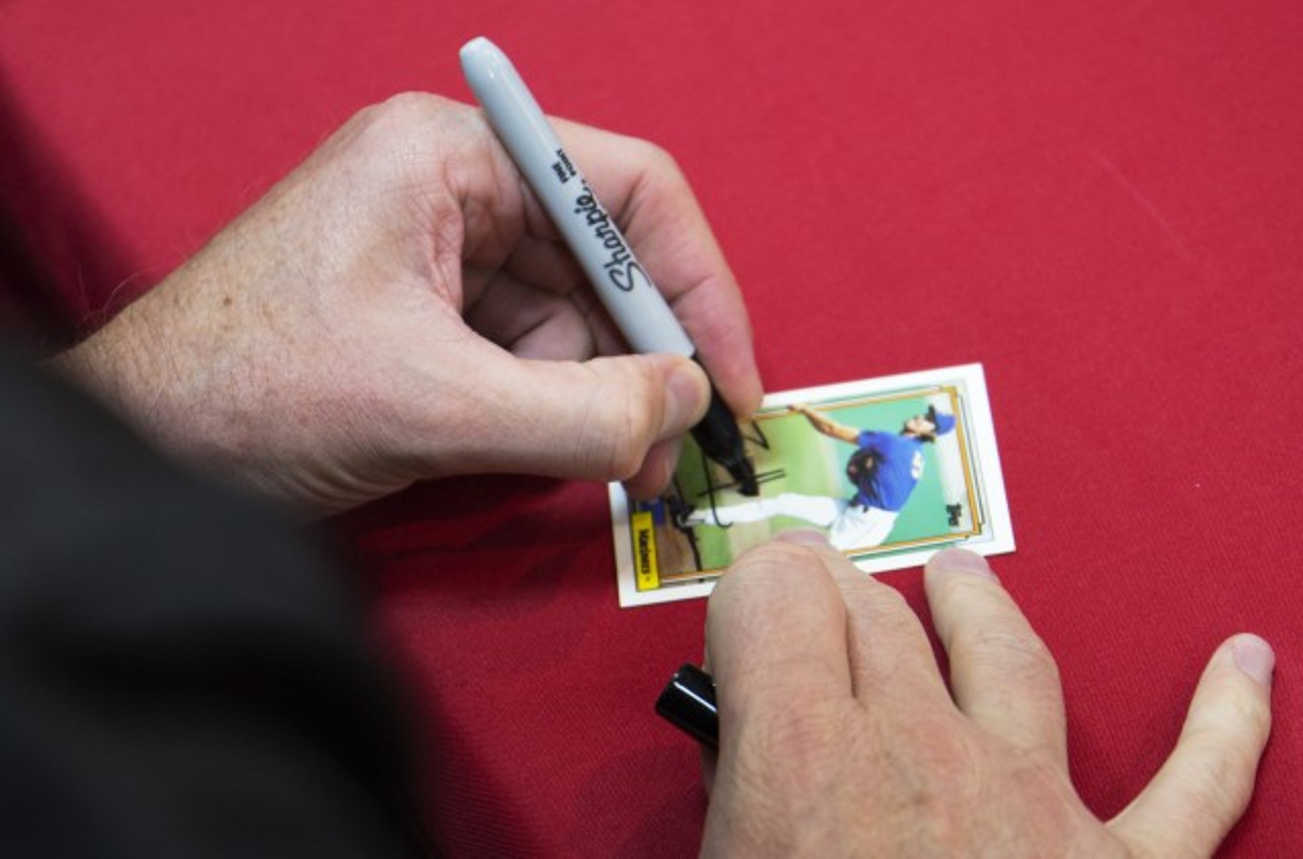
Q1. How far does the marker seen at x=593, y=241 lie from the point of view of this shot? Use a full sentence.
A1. In camera coordinates, the marker seen at x=593, y=241 has a depth of 13 inches.

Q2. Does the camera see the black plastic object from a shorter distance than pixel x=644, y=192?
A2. yes

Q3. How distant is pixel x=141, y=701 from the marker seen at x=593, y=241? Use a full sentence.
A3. The vector from the marker seen at x=593, y=241 to pixel x=141, y=701 has a length of 6 inches.

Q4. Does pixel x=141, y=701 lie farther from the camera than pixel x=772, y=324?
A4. no

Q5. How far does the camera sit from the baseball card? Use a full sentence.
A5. From the look of it, the baseball card is 14 inches from the camera.

